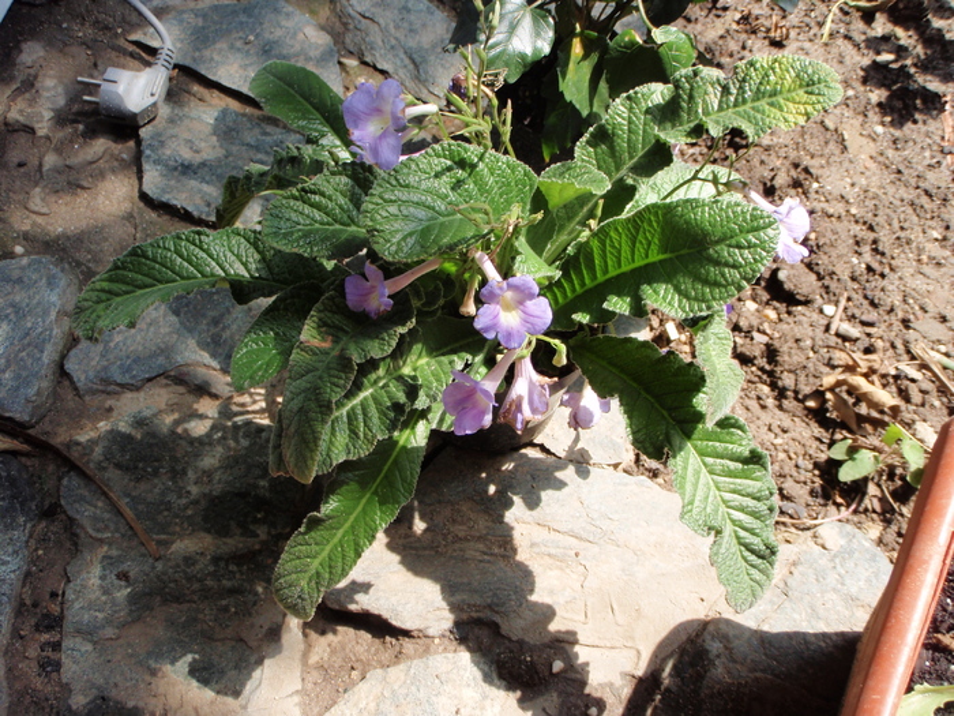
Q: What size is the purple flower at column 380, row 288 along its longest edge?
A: about 4.7 centimeters
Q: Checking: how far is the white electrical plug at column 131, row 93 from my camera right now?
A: about 71.0 centimeters
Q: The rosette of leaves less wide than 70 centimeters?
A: yes
